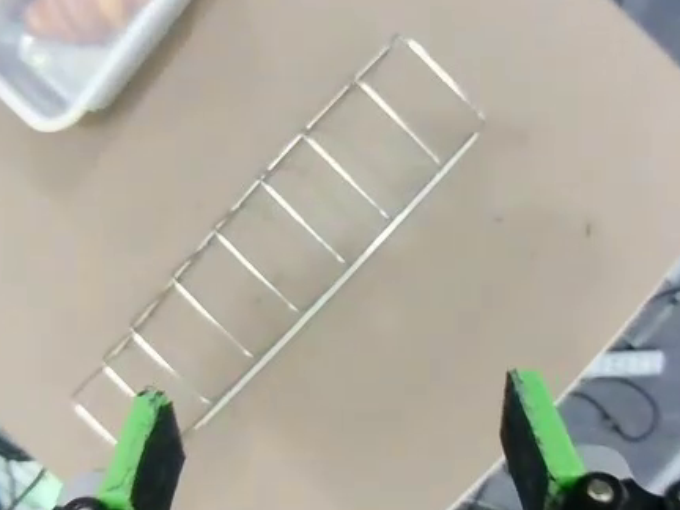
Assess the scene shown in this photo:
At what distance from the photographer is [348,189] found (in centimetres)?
40.3

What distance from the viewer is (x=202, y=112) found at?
0.41m

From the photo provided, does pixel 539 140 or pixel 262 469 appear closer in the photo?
pixel 539 140

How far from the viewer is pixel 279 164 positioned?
1.336 feet

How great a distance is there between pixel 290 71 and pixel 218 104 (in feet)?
0.19

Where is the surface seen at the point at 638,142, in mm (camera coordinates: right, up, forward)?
(219, 84, 378)

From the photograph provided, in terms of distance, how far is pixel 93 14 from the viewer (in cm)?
41.0

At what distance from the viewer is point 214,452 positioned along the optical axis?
433 millimetres

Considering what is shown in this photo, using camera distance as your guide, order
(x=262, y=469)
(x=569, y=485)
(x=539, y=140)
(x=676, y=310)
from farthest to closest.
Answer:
(x=676, y=310), (x=262, y=469), (x=539, y=140), (x=569, y=485)

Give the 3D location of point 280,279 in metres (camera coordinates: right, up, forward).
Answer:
(-0.043, -0.018, 0.415)

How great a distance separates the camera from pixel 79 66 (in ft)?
1.37

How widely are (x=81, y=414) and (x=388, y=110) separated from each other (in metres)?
0.35

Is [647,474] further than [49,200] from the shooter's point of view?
Yes

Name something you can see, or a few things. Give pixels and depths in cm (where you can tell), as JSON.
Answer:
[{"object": "lidded tin", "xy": [25, 62], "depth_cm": 42.1}, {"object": "wire rack", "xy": [277, 241]}]

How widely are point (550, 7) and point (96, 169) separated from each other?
1.207 feet

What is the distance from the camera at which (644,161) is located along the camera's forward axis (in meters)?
0.38

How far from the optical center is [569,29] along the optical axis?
37.5 cm

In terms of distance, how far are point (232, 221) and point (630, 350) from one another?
125.2 cm
